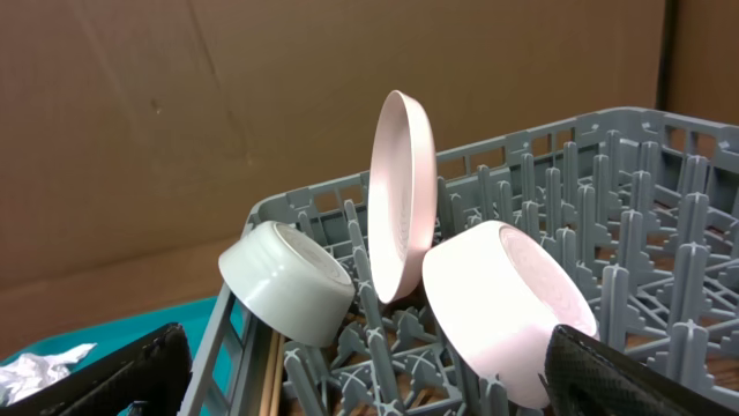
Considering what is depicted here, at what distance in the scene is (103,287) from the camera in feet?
1.895

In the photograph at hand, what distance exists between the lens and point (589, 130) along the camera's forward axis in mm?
470

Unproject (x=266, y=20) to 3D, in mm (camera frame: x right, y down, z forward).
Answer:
(-136, -253, 505)

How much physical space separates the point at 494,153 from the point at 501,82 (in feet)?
0.463

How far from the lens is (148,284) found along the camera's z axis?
1.810ft

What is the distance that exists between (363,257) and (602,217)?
0.263 metres

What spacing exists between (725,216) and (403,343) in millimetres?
332

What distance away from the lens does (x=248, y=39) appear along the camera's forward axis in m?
0.515

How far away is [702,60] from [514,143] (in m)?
0.298

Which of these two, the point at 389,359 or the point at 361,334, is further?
the point at 361,334

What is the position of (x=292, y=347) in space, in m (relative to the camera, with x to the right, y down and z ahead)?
(-0.065, 0.125, 0.333)

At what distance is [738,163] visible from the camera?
1.126ft

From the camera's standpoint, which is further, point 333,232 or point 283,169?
point 283,169

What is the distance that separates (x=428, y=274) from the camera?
0.761 ft

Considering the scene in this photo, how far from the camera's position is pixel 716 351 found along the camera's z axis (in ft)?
0.854

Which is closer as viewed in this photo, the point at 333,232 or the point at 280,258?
the point at 280,258

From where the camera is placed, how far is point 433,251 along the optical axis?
24.9cm

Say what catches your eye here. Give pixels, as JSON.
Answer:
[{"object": "plate", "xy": [404, 198]}]
